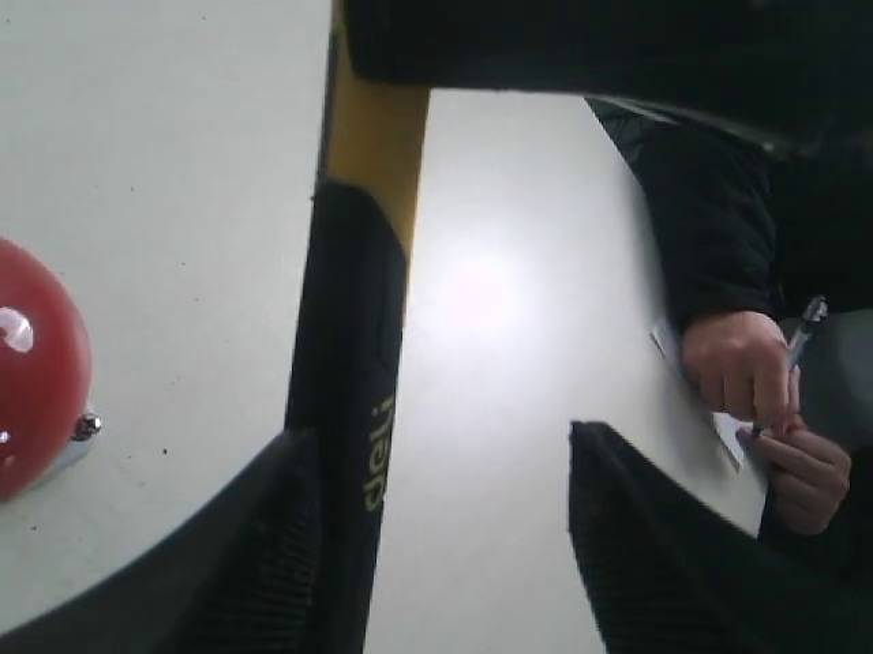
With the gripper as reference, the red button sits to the left.
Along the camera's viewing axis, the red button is 7.4 inches out.
